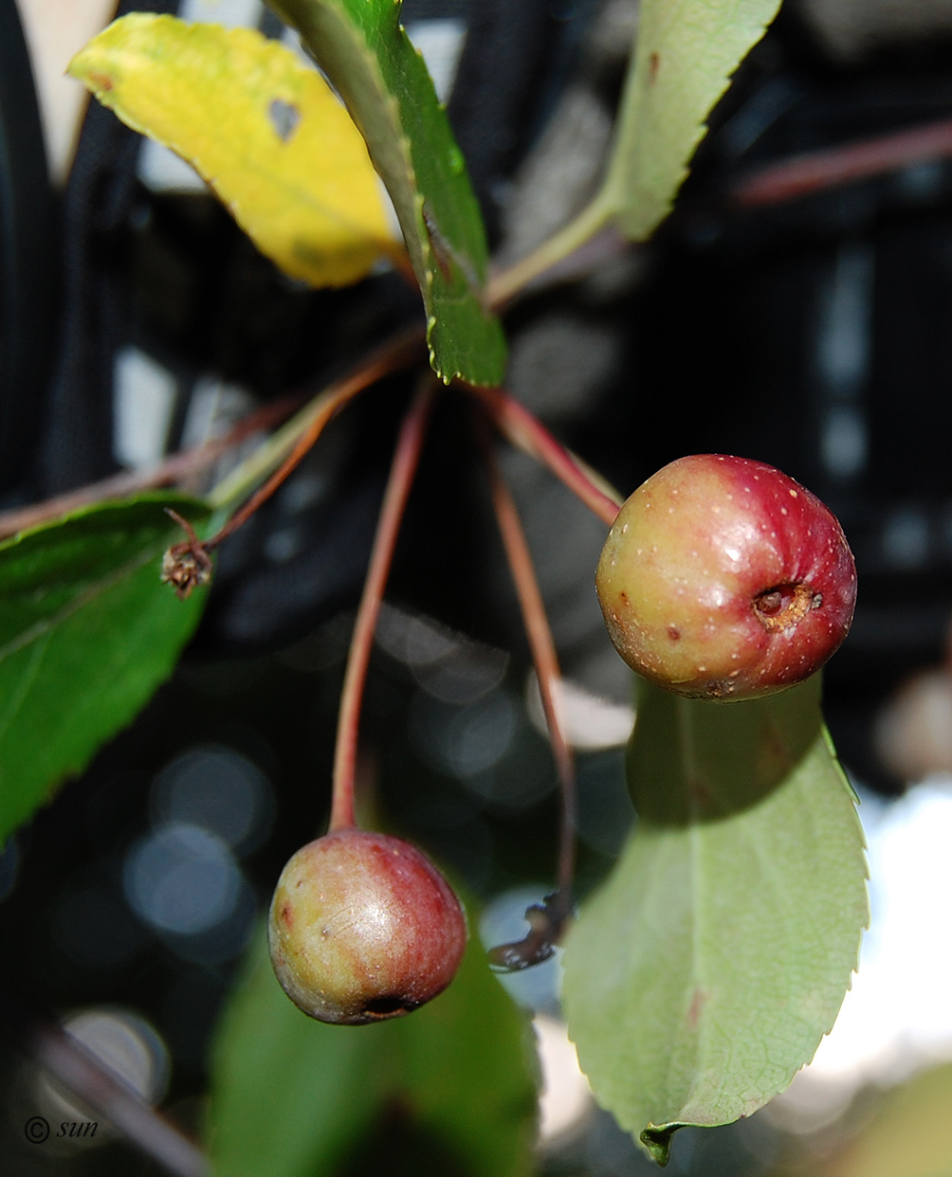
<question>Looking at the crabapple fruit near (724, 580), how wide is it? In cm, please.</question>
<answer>1.5 cm</answer>
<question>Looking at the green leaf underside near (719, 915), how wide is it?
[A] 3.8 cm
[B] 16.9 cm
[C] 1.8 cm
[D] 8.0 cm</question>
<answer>C</answer>
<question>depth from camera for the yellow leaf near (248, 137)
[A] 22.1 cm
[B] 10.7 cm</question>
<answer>B</answer>
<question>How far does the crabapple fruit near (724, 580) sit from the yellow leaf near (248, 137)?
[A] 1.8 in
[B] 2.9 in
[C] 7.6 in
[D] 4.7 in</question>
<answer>A</answer>
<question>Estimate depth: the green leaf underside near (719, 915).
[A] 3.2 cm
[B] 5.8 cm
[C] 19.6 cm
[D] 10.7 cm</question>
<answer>D</answer>
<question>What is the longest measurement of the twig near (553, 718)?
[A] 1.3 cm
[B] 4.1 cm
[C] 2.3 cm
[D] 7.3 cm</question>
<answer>B</answer>
